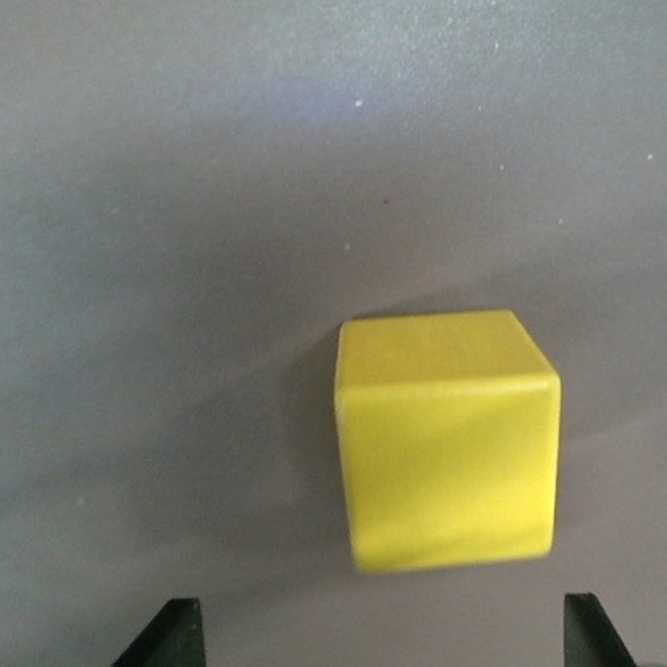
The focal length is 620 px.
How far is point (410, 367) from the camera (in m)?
0.149
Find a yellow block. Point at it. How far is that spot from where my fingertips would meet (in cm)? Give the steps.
Where the fingertips would meet: pixel (384, 607), depth ≈ 16.4 cm
Yellow block: pixel (447, 397), depth ≈ 14.1 cm
Forward = object depth − fingertip depth = 14.1 − 16.4 = -2.3 cm
Right of the fingertips ≈ 1.6 cm
Down from the fingertips ≈ -5.6 cm
Straight-line distance = √(forward² + right² + down²) = √((-2.3)² + 1.6² + (-5.6)²) = 6.3 cm
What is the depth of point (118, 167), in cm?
15.6
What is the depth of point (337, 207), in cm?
16.6
